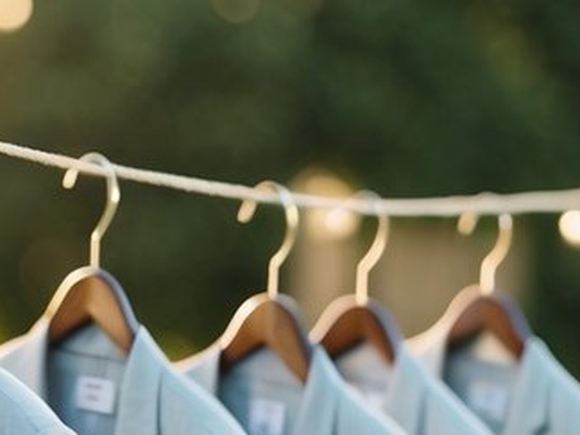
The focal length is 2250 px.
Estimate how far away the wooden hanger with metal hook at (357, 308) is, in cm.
368.6
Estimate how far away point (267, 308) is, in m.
3.354
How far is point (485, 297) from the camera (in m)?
3.951
